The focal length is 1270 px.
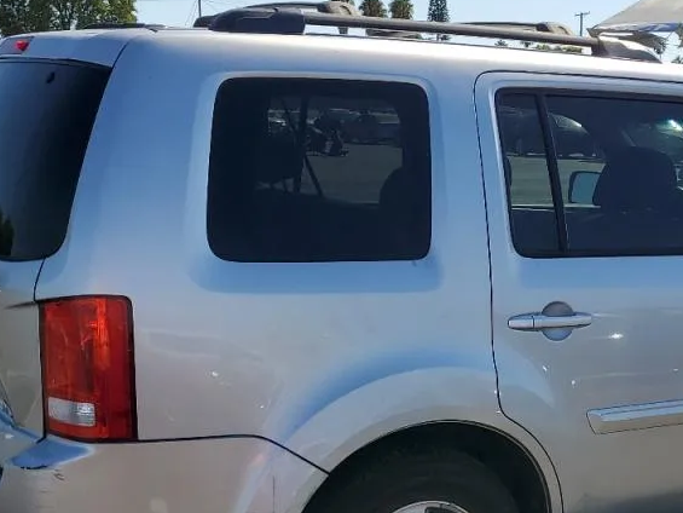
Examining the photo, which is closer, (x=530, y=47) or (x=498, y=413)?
(x=498, y=413)

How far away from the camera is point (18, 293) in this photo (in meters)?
3.28

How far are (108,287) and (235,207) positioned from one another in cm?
40

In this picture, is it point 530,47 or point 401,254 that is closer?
point 401,254

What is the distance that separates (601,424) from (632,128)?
3.22 ft

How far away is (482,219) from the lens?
144 inches

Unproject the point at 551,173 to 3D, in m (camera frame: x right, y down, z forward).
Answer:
(0.64, -0.25, 3.83)

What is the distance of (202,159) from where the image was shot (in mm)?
3329

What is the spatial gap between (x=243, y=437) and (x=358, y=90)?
1035 millimetres

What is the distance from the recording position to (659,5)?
13.2 meters

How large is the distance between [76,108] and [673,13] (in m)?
10.4

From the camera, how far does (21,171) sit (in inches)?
138

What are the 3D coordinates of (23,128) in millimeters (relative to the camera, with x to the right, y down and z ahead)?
(-861, -343, 3606)

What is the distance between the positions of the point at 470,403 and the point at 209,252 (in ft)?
2.78

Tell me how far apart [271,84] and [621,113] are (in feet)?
4.09

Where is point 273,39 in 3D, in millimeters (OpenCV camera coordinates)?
(-181, -592, 3586)

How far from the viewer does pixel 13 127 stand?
367cm

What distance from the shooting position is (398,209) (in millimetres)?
3590

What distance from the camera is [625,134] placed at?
4.08 metres

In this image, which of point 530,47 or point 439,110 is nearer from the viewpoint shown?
point 439,110

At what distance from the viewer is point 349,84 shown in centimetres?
360
